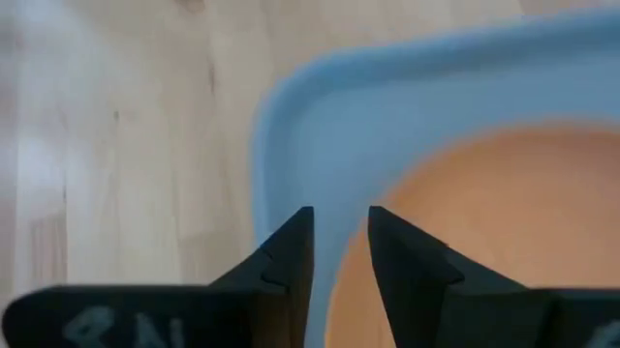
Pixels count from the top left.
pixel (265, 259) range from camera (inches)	2.7
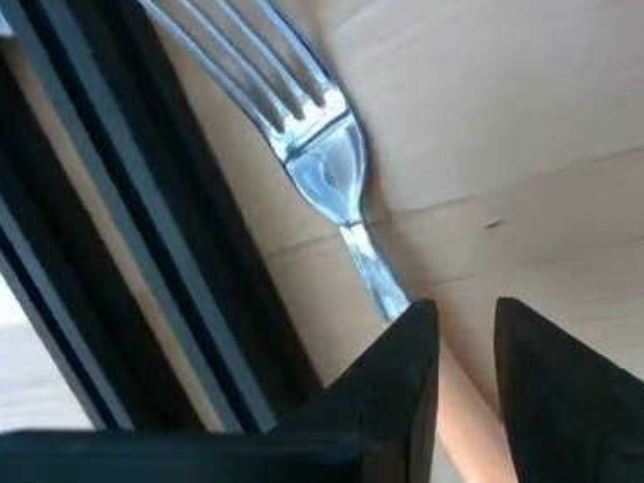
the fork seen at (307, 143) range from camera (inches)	4.9
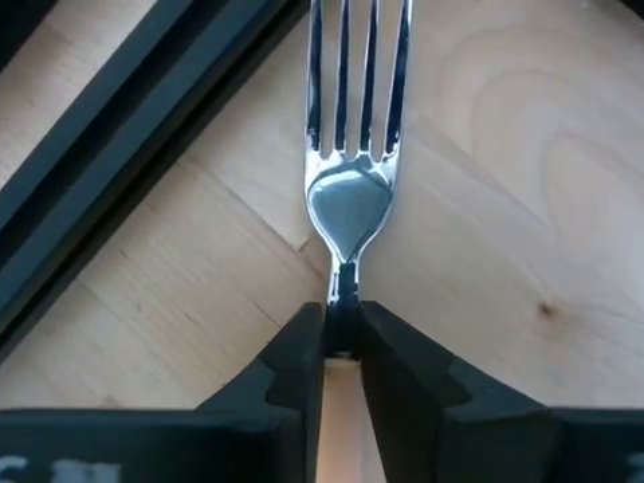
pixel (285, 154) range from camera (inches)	4.5
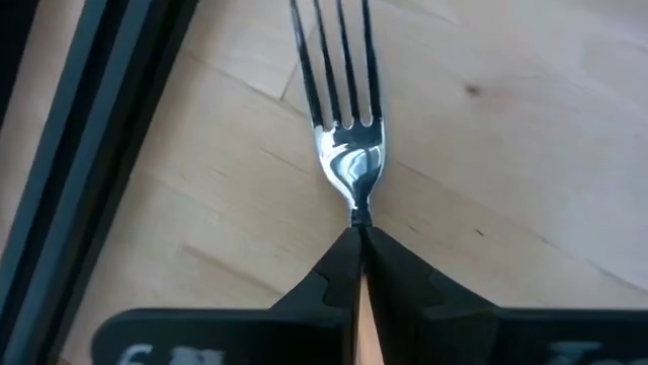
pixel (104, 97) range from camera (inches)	3.9
